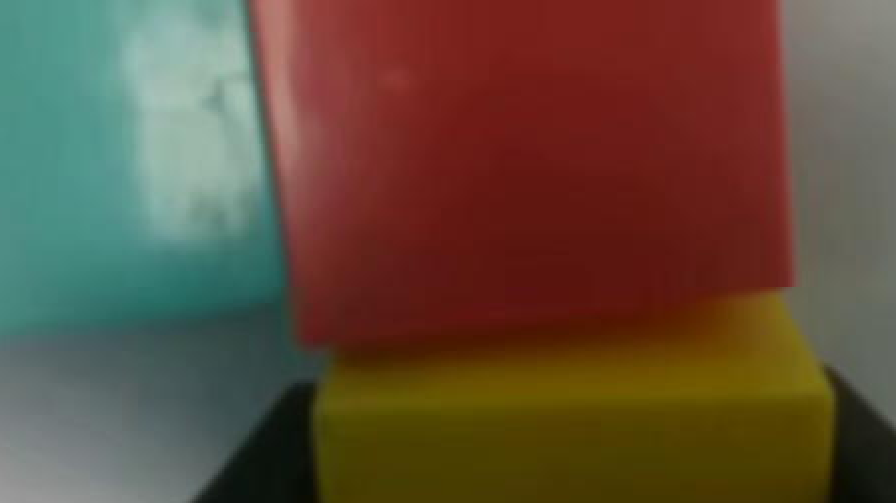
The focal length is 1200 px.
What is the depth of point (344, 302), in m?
0.097
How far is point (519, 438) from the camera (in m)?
0.095
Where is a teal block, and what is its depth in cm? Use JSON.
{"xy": [58, 48], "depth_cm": 9.7}
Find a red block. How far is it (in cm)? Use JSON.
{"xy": [513, 60], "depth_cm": 9.3}
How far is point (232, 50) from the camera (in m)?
0.096
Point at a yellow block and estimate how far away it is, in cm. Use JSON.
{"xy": [575, 468], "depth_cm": 9.6}
